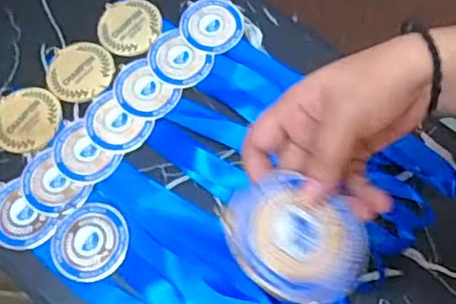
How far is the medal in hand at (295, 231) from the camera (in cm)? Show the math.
Edge pixels: (230, 200), (360, 278)
Physical size ≈ 8.3 cm
Apparent size = sqrt((360 - 230)^2 + (278 - 200)^2) = 152 px
Focal length ≈ 620 px
Depth = focal length * physical size / apparent size = 620 * 8.3 / 152 = 33.9 cm
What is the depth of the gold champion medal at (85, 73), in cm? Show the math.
Edge pixels: (45, 72), (115, 72)
Physical size ≈ 7.9 cm
Apparent size = 115 - 45 = 70 px
Depth = focal length * physical size / apparent size = 620 * 7.9 / 70 = 70.0 cm
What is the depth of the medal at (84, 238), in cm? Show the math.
Edge pixels: (49, 242), (129, 242)
Physical size ≈ 7.8 cm
Apparent size = 129 - 49 = 80 px
Depth = focal length * physical size / apparent size = 620 * 7.8 / 80 = 60.5 cm
